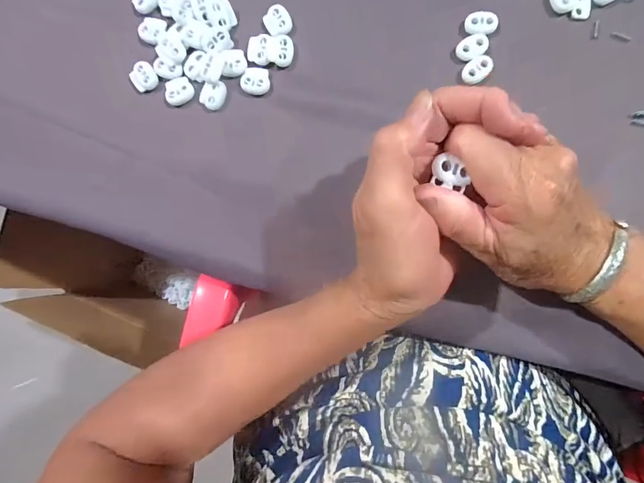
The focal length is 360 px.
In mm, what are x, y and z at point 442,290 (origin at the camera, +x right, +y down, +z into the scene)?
(71, 28, 206)

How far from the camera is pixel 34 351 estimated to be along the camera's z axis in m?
1.333

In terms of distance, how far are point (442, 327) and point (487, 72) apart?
0.614 feet

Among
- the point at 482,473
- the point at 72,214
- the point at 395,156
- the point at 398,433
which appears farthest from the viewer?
the point at 72,214

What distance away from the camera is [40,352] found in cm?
135.3

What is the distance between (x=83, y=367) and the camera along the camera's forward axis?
1.468m

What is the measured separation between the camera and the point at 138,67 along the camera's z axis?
29.0cm

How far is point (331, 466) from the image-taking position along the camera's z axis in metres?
0.200

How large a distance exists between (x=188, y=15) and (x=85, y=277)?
1.990ft

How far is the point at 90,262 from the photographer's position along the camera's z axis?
2.373ft

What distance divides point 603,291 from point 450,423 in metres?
0.121

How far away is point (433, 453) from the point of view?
0.207 metres

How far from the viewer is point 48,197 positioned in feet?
1.801

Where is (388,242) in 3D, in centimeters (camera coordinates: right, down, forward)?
(3.2, 0.0, 16.5)

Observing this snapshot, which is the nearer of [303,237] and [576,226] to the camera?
[576,226]

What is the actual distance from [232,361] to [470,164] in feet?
0.601

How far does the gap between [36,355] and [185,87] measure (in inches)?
57.62

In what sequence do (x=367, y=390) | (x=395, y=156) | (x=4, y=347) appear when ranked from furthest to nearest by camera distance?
(x=4, y=347) → (x=367, y=390) → (x=395, y=156)

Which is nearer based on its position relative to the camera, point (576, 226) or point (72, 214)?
point (576, 226)

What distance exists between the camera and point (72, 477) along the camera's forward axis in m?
0.217

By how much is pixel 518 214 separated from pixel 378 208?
0.214 feet

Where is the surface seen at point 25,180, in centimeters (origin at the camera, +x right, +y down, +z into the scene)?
(-39.1, -8.1, 51.6)

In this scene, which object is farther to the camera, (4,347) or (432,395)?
(4,347)
